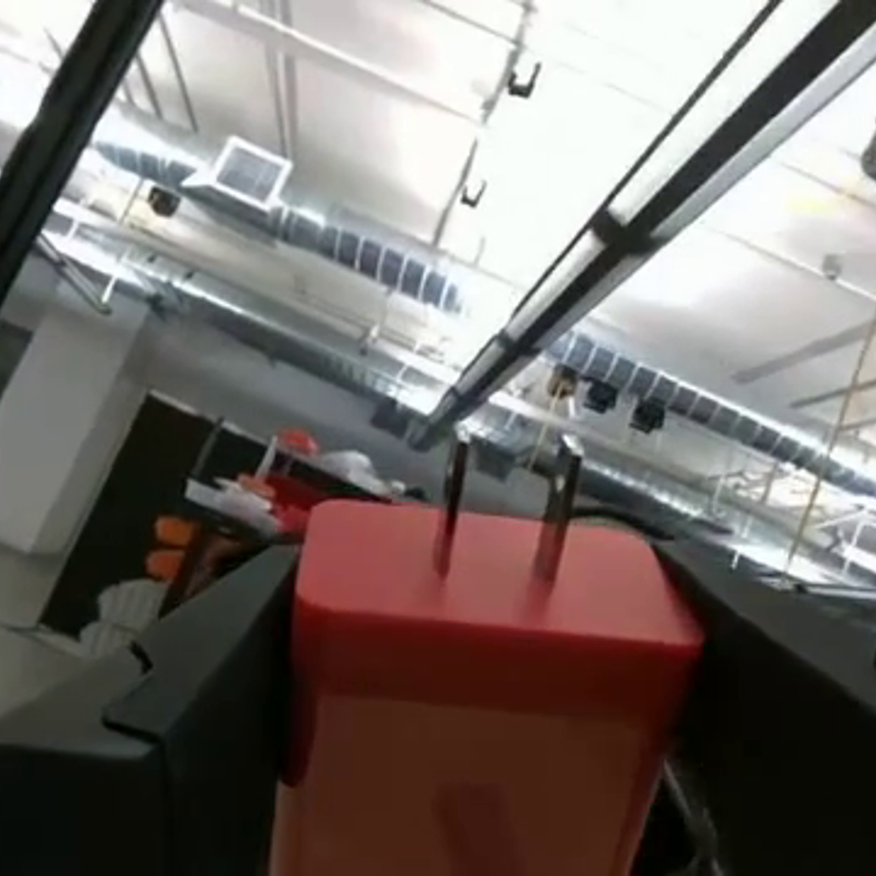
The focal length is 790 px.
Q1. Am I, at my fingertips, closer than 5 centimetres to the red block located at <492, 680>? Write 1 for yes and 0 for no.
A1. 1

